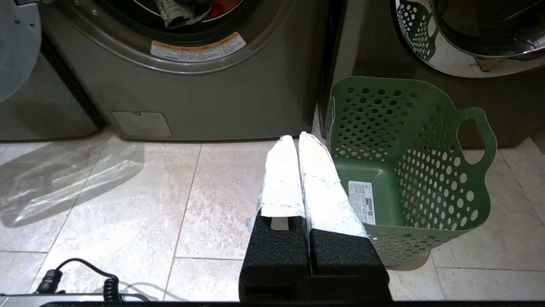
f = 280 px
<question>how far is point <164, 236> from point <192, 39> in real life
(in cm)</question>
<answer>51.6 centimeters</answer>
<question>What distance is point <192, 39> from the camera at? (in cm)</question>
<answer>68.1 centimeters</answer>
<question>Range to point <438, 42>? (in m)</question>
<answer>0.605 meters</answer>
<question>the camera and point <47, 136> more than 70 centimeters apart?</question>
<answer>Yes</answer>
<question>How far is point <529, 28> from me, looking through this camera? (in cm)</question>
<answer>59.4 centimeters</answer>
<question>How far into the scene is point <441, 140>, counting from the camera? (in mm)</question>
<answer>622 millimeters</answer>
